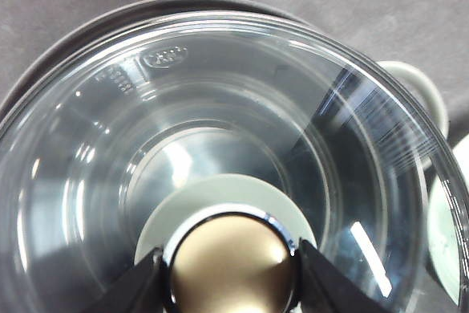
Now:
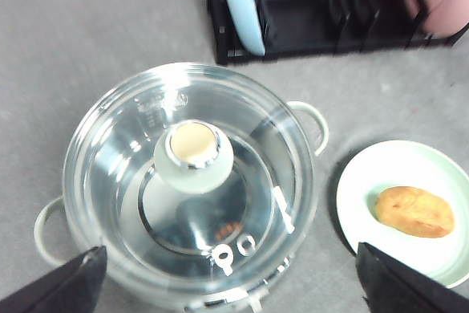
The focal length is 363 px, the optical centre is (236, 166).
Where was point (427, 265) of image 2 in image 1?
out of view
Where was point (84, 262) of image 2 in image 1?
on the gripper
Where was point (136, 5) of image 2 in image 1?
out of view
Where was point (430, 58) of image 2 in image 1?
out of view
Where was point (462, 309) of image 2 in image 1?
on the gripper
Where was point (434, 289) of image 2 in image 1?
on the gripper
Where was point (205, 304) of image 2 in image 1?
out of view
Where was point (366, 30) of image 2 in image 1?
out of view
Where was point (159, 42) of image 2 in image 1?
out of view
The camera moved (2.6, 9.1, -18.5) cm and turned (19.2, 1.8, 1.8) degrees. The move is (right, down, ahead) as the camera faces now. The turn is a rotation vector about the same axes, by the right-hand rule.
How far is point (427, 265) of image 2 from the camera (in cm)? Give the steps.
Match in image 1: out of view, so can't triangulate
Depth: about 47.8 cm
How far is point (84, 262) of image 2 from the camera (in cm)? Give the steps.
Match in image 1: it moves with the camera, so can't triangulate
Depth: about 10.9 cm
